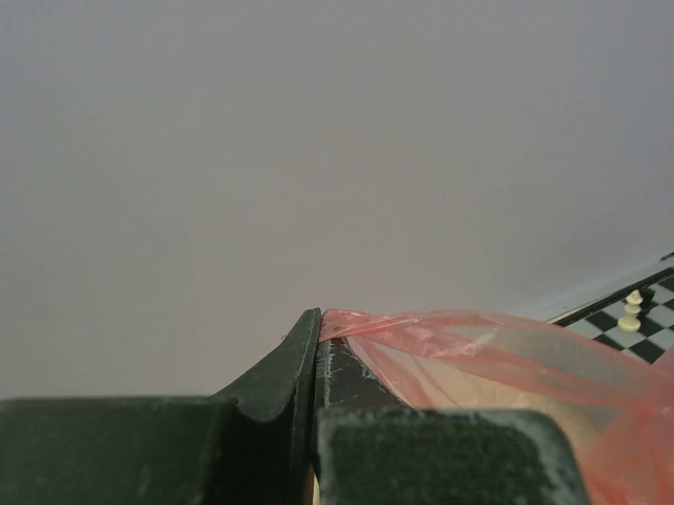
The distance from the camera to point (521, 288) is 65.2 centimetres.
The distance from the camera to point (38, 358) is 46.1 centimetres.
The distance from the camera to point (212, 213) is 44.4 centimetres.
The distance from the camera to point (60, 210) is 39.8 centimetres.
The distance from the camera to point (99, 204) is 40.6 centimetres.
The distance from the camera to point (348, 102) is 43.2 centimetres.
